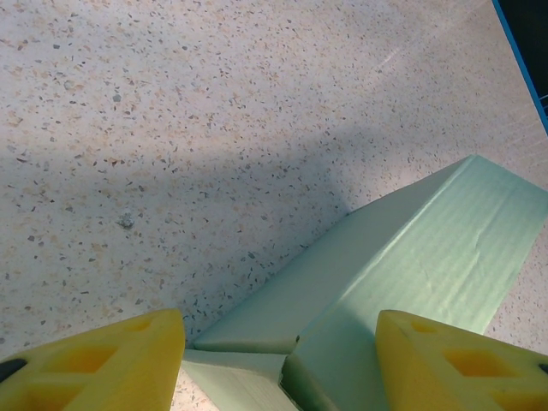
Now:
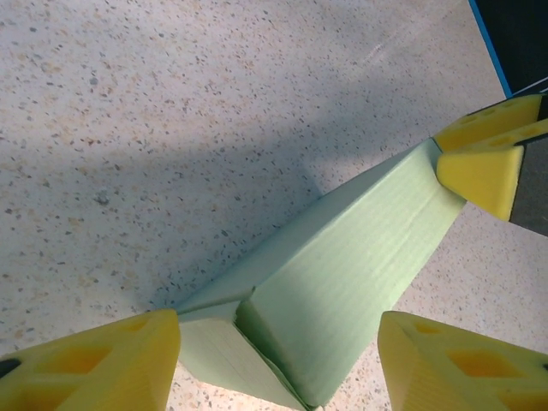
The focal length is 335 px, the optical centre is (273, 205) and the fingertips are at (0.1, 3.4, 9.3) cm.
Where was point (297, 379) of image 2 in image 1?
out of view
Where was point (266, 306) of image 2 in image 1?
[312, 359]
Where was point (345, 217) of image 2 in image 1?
[392, 247]
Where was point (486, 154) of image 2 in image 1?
out of view
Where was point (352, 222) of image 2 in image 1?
[401, 251]
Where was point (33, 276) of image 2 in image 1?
[56, 307]
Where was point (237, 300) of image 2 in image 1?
[281, 354]
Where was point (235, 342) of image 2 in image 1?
[278, 400]
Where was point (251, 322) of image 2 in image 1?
[297, 380]
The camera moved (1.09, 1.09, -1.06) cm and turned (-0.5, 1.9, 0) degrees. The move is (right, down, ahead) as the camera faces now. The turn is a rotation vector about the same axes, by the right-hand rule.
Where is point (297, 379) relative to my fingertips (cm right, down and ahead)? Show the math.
Same point in image 1: out of view, so can't triangulate
Depth by eye ≈ 9.4 cm
Right of the camera = (x - centre x) · depth / focal length = (297 - 273) · 9.4 / 335 = 0.7 cm
Down from the camera = (y - centre y) · depth / focal length = (379 - 205) · 9.4 / 335 = 4.9 cm
Offset = (right, down, depth) - fingertips = (0.7, 4.9, 9.4) - (0.1, 3.4, 9.3) = (0.6, 1.5, 0.1) cm
Is that point where the fingertips would close? maybe
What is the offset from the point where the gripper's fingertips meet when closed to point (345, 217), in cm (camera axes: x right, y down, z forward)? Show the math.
Same point in image 1: (392, 247)
Lens distortion: small
With the camera's turn undone = (392, 247) rotated by (0.5, -1.9, 0) degrees = (380, 244)
Shift in x = 380 - 345 = 35 px
Pixels from centre = 380 - 273 = 107 px
Depth = (focal length · move right - pixels from centre · move ahead) / shift = (335 · 1.09 - 107 · (-1.06)) / 35 = (365.15 - (-113.42)) / 35 = 478.57 / 35 = 13.7 cm
Right of the camera = (x - centre x) · depth / focal length = (345 - 273) · 13.7 / 335 = 2.9 cm
Down from the camera = (y - centre y) · depth / focal length = (217 - 205) · 13.7 / 335 = 0.5 cm
Offset = (right, down, depth) - fingertips = (2.9, 0.5, 13.7) - (0.1, 3.4, 9.3) = (2.8, -2.9, 4.4) cm
Is that point where the fingertips would close? no
